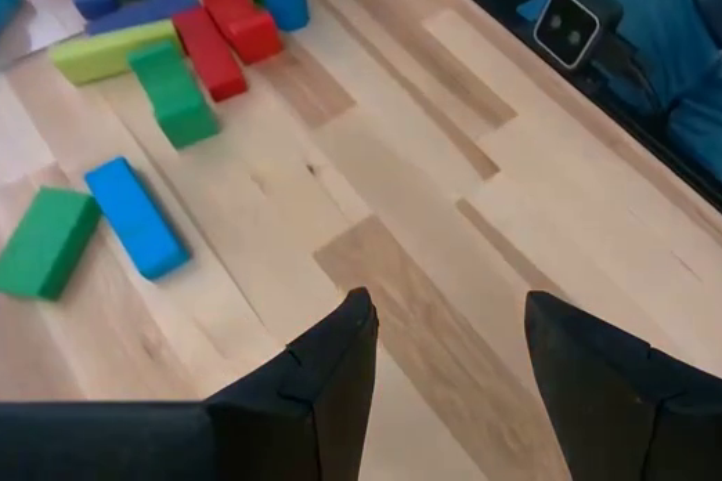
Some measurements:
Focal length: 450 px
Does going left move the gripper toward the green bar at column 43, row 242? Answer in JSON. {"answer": true}
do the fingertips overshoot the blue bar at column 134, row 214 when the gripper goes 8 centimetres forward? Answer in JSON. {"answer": false}
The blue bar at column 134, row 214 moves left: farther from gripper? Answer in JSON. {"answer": true}
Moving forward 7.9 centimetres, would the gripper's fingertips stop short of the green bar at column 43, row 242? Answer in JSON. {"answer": true}
